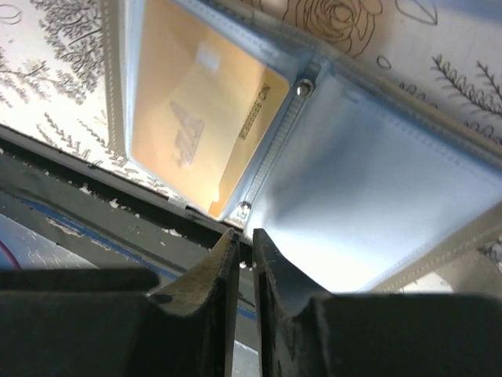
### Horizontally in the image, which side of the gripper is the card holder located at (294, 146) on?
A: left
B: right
B

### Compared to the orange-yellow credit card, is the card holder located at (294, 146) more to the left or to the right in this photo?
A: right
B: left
A

